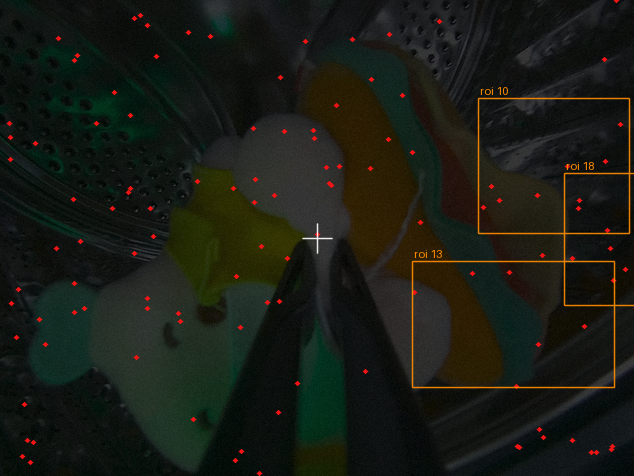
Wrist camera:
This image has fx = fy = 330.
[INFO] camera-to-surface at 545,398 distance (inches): 5
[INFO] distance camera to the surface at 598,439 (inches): 4
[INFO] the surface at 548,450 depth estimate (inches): 5
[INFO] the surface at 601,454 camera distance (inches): 4
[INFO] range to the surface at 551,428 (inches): 5
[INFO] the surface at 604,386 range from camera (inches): 5
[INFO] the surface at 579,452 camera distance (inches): 4
